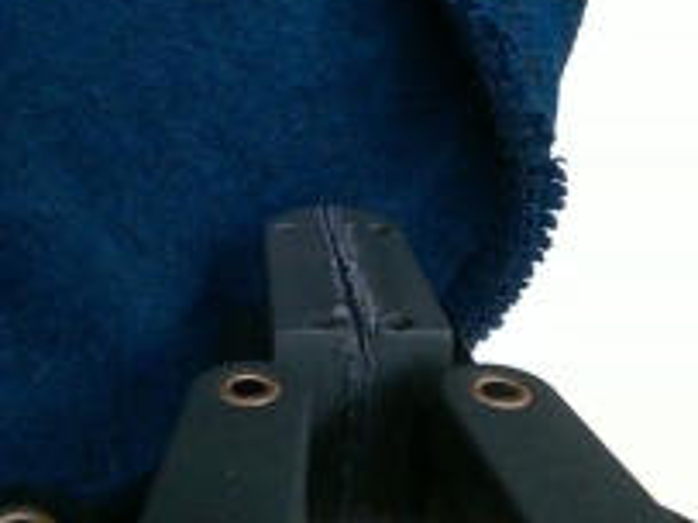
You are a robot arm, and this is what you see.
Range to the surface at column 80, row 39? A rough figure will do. 0.10 meters
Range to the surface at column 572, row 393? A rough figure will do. 0.13 meters
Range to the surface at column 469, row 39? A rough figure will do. 0.12 meters
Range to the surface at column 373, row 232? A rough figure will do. 0.10 meters
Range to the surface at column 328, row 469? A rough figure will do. 0.08 meters
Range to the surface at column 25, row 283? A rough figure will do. 0.09 meters
